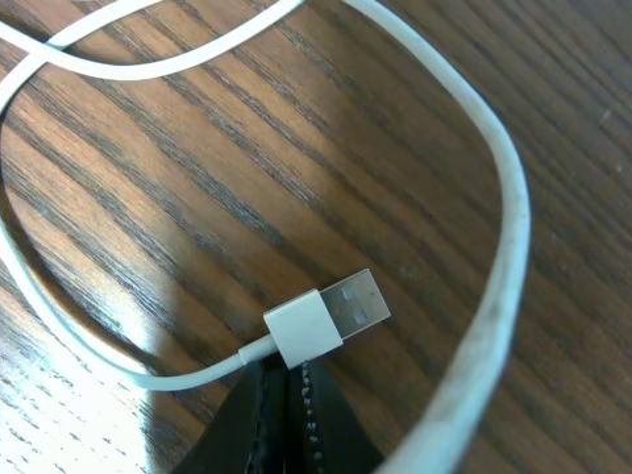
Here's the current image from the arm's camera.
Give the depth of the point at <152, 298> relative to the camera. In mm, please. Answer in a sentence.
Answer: From where the picture was taken, the point at <152, 298> is about 96 mm away.
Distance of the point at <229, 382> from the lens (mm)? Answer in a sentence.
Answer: Along the camera's viewing axis, the point at <229, 382> is 98 mm out.
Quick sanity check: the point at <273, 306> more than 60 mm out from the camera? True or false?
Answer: true
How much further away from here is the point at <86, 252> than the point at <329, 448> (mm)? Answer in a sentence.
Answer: Behind the point at <329, 448>, at a greater camera distance, sits the point at <86, 252>, by 32 mm.
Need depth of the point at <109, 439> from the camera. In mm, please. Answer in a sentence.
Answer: The point at <109, 439> lies at roughly 94 mm from the camera.
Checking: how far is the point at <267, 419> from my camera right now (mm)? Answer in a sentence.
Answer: From where the picture was taken, the point at <267, 419> is about 75 mm away.
